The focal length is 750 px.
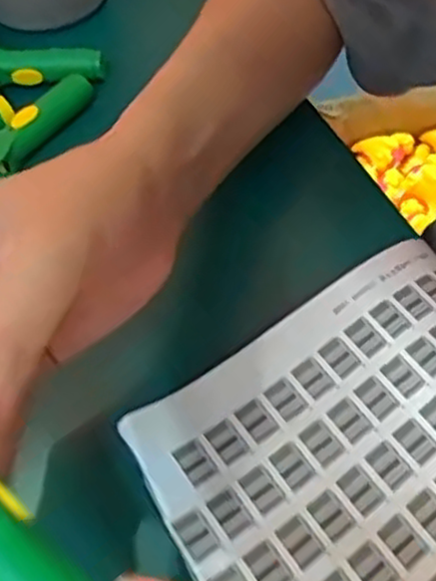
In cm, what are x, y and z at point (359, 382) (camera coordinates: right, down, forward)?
(5.2, 3.3, 28.2)

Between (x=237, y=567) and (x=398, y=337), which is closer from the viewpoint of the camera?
(x=237, y=567)

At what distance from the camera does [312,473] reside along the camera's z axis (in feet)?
0.873

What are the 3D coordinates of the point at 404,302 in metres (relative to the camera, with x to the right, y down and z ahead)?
(0.074, 0.004, 0.298)

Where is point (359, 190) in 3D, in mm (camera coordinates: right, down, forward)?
(75, -53, 390)

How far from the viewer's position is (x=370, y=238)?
1.288 ft

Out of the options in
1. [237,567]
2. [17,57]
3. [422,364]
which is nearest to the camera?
[237,567]

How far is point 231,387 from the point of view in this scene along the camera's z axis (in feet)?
0.932

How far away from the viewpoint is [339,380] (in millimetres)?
283

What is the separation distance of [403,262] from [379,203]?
0.089 meters

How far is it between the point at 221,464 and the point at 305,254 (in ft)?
0.492

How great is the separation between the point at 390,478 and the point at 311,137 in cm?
18.5

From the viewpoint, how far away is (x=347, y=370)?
0.934ft

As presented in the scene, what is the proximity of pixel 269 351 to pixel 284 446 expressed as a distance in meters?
0.037

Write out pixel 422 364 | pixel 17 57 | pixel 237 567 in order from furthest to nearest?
pixel 17 57 → pixel 422 364 → pixel 237 567

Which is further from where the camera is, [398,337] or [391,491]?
[398,337]

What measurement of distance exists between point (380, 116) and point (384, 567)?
0.745 m

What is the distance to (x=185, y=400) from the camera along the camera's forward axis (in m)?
0.280

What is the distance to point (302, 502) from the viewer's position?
0.855 feet

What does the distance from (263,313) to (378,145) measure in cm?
62.9

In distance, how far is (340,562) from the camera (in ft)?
0.822

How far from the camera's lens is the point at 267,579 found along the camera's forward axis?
0.812 feet

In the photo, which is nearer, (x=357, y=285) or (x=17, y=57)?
(x=357, y=285)
